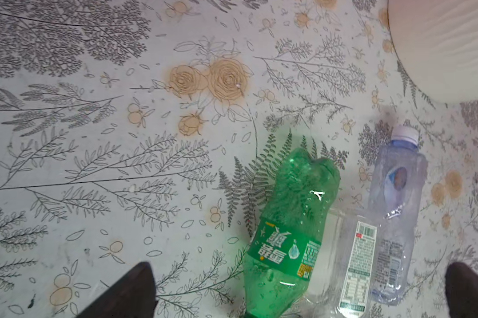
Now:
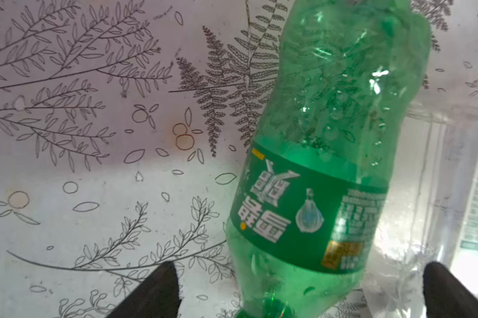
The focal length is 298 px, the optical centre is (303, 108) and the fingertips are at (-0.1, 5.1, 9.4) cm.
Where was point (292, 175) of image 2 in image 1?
[288, 233]
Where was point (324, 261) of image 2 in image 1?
[298, 273]
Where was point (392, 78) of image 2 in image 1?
[325, 195]
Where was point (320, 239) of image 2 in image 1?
[297, 262]
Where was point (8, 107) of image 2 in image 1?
[125, 190]
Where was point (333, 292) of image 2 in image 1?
[298, 290]
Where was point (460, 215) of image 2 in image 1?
[348, 257]
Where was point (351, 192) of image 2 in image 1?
[310, 242]
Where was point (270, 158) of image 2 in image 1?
[277, 226]
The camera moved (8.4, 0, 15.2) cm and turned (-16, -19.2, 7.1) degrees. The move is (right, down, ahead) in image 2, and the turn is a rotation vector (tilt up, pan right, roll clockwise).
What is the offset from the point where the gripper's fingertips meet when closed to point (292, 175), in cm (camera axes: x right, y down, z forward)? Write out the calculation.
Same point in image 1: (288, 233)
Lens distortion: small
With the camera's turn undone = (288, 233) rotated by (16, 19.2, -7.1) degrees = (398, 141)
Disparity in x = 398 - 292 = 106 px
Pixels from centre = 398 - 303 = 95 px
Depth = (focal length * move right - pixels from centre * move ahead) / disparity = (298 * 8.4 - 95 * 15.2) / 106 = (2503.2 - 1444) / 106 = 1059.2 / 106 = 10.0 cm
Right of the camera ≈ -0.4 cm
Down from the camera ≈ 2.1 cm
From the fingertips = (right, down, depth) - fingertips = (-0.4, 2.1, 10.0) - (-0.1, 5.1, 9.4) = (-0.3, -3.0, 0.6) cm
Between the fingers? no
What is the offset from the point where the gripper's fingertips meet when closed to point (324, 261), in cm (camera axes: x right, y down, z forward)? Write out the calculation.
Same point in image 1: (298, 273)
Lens distortion: small
With the camera's turn undone = (298, 273) rotated by (16, 19.2, -7.1) degrees = (412, 176)
Disparity in x = 412 - 324 = 88 px
Pixels from centre = 412 - 303 = 109 px
Depth = (focal length * move right - pixels from centre * move ahead) / disparity = (298 * 8.4 - 109 * 15.2) / 88 = (2503.2 - 1656.8) / 88 = 846.4 / 88 = 9.6 cm
Right of the camera ≈ 0.7 cm
Down from the camera ≈ 4.6 cm
From the fingertips = (right, down, depth) - fingertips = (0.7, 4.6, 9.6) - (-0.1, 5.1, 9.4) = (0.8, -0.5, 0.2) cm
Between the fingers? yes
